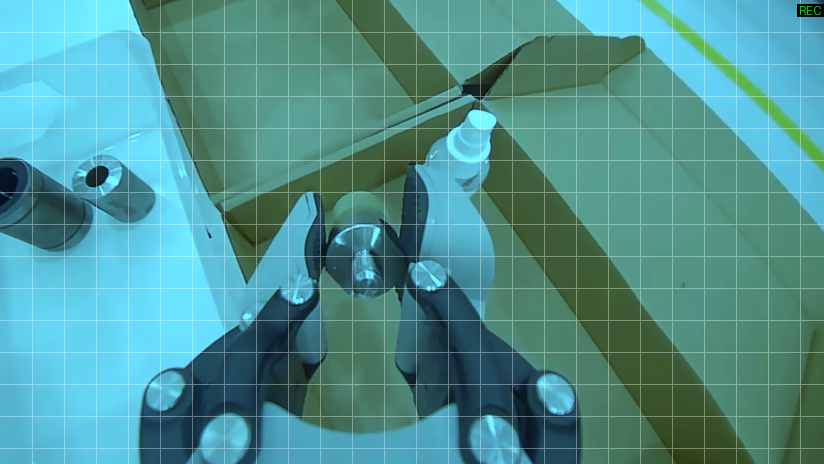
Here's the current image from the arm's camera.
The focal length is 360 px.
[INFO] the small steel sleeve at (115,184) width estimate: 1.5 inches
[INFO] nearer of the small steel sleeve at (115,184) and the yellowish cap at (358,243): the yellowish cap
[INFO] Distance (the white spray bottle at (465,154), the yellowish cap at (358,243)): 4.6 inches
